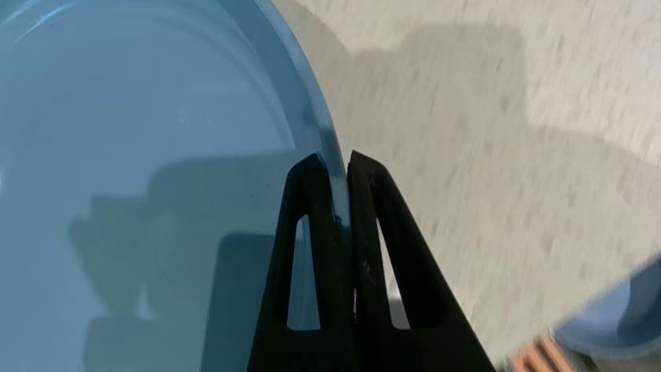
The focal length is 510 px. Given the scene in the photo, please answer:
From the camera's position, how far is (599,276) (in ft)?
0.637

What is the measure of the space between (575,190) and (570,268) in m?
0.030

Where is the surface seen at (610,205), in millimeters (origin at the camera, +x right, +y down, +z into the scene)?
(107, 7, 200)

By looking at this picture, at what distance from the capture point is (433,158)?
202 mm

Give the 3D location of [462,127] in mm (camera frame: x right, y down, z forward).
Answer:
(52, -23, 205)

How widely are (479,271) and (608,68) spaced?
0.321 ft

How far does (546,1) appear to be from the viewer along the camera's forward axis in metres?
0.216

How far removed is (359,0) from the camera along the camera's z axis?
0.218 metres

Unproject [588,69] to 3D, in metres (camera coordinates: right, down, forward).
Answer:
(0.103, -0.047, 0.210)

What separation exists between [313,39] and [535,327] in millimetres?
141

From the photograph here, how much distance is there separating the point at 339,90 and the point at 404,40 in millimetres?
35

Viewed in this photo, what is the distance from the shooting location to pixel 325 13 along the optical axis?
0.710 ft

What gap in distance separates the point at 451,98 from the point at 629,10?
8.3cm

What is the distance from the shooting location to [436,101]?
0.207 meters

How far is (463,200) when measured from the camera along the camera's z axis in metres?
0.199

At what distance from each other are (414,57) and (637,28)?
9.1 cm

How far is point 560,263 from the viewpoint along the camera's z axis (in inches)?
7.69

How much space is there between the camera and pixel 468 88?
20.9cm
